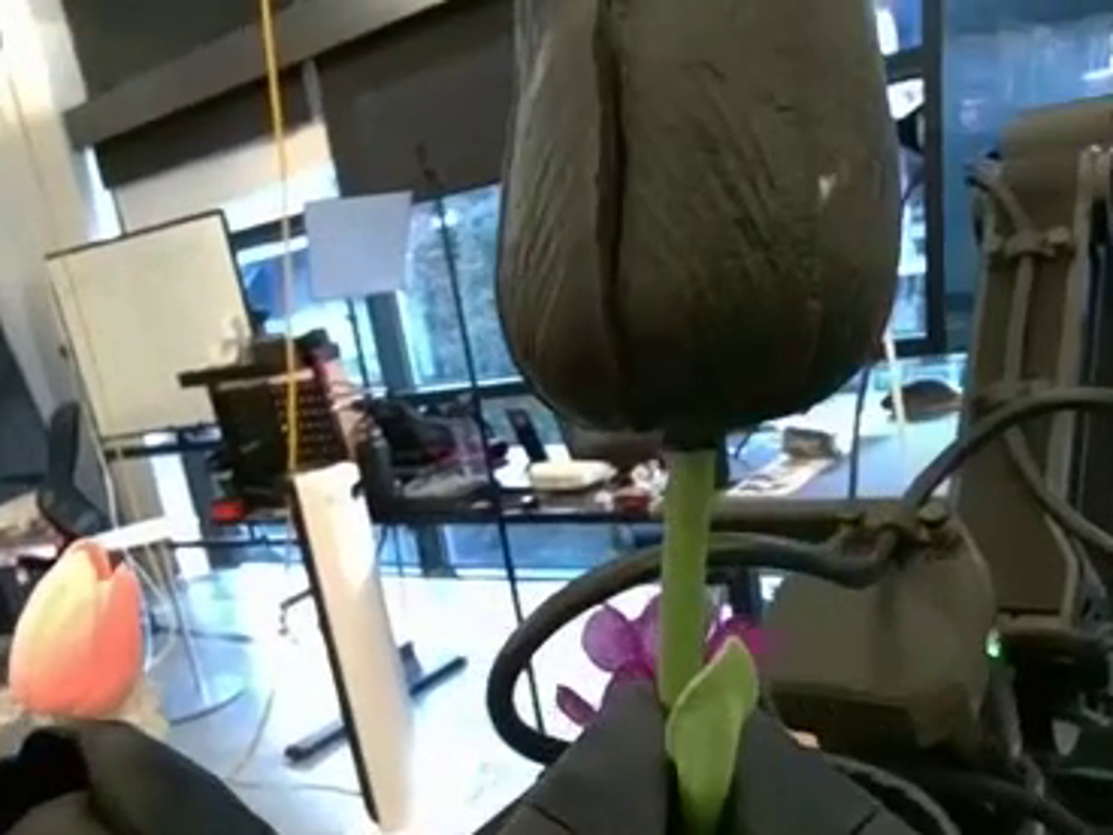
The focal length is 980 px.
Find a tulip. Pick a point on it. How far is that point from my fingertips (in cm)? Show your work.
Where the fingertips would meet: at (680, 726), depth ≈ 11.0 cm
Tulip: at (80, 624), depth ≈ 24.2 cm
Forward = object depth - fingertip depth = 24.2 - 11.0 = 13.2 cm
Right of the fingertips ≈ -13.7 cm
Down from the fingertips ≈ -0.2 cm
Total distance = sqrt(forward^2 + right^2 + down^2) = sqrt(13.2^2 + (-13.7)^2 + (-0.2)^2) = 19.0 cm
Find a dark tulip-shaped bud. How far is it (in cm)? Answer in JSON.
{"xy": [706, 201], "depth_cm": 8.9}
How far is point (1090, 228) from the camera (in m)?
0.36
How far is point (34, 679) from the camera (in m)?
0.24
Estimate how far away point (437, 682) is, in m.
3.42
